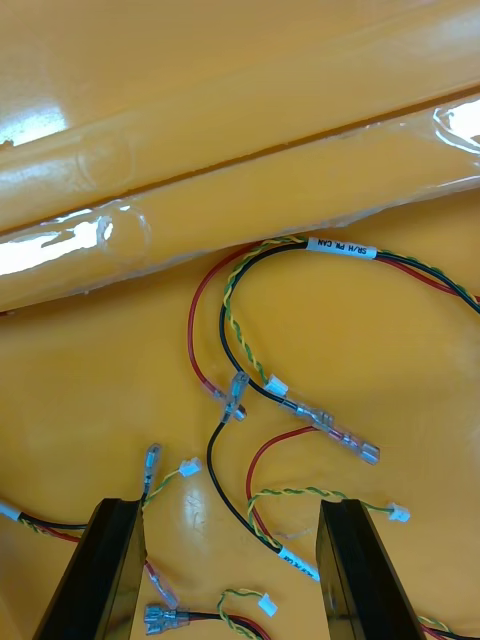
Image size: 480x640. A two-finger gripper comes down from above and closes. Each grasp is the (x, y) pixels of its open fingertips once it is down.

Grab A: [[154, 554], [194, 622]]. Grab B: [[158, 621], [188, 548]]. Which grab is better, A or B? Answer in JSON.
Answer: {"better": "B", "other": "slips"}

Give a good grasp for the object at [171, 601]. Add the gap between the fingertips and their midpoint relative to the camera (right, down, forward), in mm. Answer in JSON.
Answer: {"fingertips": [[144, 615], [197, 554]], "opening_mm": 49, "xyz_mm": [-29, 127, 186]}

